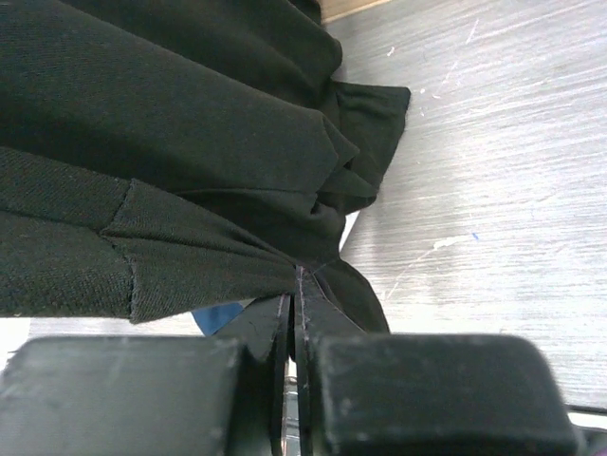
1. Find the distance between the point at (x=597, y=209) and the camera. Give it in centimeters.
33.4 centimeters.
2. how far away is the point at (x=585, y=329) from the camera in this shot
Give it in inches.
Somewhere near 12.8 inches.
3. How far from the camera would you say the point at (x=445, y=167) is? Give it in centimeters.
Roughly 40.6 centimeters from the viewpoint.
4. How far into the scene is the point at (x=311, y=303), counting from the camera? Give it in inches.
About 4.1 inches.
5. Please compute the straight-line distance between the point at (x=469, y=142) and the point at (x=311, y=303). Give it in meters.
The distance is about 0.364 meters.
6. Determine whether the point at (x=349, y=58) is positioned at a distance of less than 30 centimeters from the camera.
no
